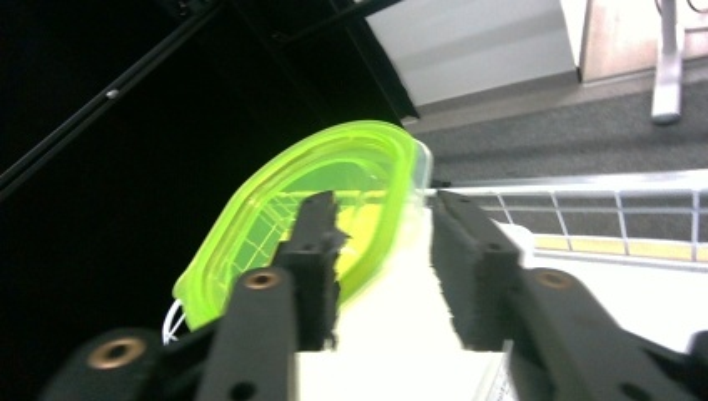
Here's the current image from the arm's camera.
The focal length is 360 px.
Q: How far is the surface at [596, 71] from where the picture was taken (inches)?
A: Depth: 58.3 in.
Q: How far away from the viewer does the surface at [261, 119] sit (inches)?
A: 50.2 in.
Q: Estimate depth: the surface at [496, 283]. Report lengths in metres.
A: Looks like 0.074 m.
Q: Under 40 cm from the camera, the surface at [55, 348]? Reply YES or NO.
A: NO.
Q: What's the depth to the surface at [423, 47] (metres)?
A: Somewhere near 1.646 m.
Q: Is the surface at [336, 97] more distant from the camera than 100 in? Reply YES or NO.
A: NO.
